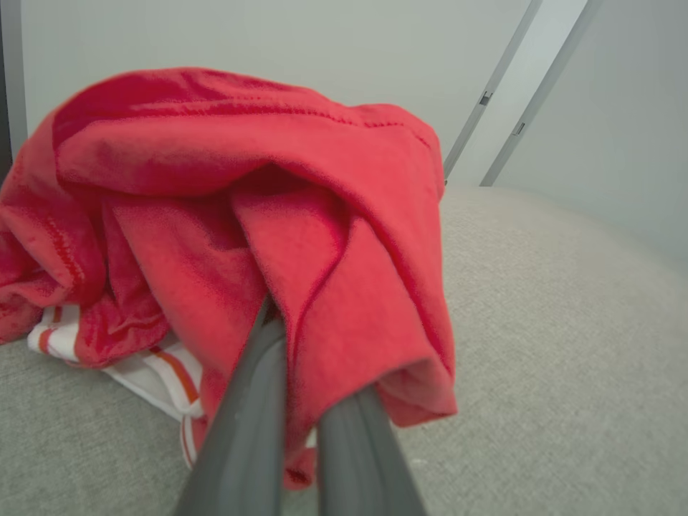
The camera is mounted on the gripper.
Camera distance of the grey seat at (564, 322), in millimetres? approximately 291mm
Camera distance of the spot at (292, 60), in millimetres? approximately 561mm
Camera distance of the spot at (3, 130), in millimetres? approximately 351mm
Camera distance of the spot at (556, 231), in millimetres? approximately 526mm
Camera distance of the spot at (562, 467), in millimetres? approximately 171mm
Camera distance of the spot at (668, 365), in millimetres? approximately 302mm
